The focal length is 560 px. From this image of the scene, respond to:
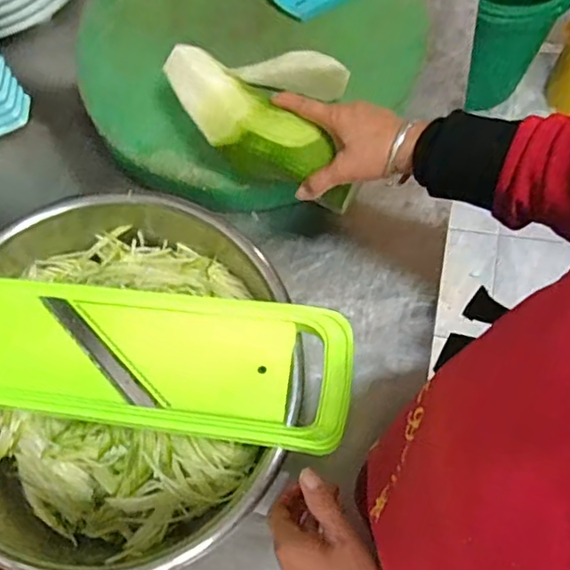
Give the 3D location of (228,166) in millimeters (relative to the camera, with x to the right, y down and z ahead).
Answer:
(-66, -126, 648)

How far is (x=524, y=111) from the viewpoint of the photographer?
1711mm

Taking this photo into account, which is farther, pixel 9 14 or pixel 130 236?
pixel 9 14

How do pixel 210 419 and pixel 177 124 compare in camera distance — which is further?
pixel 177 124

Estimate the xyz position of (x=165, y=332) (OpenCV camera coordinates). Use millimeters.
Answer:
(-106, 42, 480)

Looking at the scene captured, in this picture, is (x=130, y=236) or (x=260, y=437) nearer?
(x=260, y=437)

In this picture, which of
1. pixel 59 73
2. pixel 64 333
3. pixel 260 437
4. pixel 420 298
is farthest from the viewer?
pixel 59 73

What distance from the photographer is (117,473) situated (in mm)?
516

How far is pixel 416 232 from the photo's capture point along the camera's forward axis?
69.0 cm

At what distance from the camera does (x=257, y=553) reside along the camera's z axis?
1.776ft

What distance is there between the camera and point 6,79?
684 mm

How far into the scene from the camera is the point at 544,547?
0.193 m

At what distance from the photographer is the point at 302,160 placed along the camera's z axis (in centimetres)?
58.6

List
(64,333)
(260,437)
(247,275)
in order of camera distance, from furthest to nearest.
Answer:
(247,275), (64,333), (260,437)

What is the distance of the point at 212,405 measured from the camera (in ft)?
1.480

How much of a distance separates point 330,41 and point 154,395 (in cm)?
49.1

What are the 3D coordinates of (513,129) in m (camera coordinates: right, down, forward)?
(0.176, -0.117, 0.499)

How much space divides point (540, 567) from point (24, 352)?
43.1cm

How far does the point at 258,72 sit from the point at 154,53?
0.140 meters

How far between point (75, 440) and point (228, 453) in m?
0.146

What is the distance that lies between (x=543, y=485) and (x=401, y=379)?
1.358 ft

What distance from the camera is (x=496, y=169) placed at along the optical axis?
0.512 m

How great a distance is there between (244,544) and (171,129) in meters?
0.474
